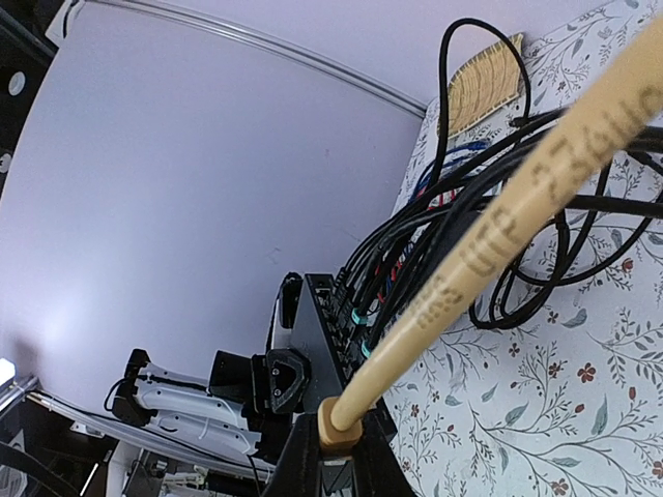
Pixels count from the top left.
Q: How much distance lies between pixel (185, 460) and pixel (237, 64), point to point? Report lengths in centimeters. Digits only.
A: 98.7
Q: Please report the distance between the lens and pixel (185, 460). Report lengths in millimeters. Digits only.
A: 746
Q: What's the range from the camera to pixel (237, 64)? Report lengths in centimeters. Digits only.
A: 72.1
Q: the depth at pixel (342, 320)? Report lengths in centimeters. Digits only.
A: 24.4
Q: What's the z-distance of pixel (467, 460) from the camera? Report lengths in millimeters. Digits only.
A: 304
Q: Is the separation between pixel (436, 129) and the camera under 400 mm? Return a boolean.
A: False
